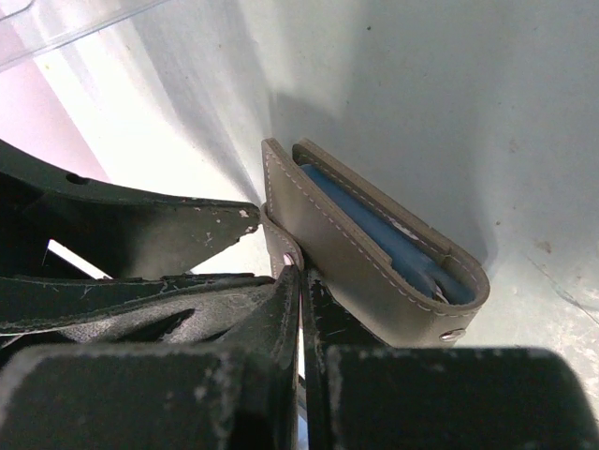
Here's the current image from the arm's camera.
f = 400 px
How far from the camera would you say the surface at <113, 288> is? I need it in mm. 132 millimeters
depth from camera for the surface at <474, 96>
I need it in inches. 2.9 inches
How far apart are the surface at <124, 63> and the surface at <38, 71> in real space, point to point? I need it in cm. 42.7 centimeters
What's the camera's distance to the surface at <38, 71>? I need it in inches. 21.4 inches
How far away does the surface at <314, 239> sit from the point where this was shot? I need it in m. 0.127 meters
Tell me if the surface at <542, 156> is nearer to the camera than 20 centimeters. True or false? True
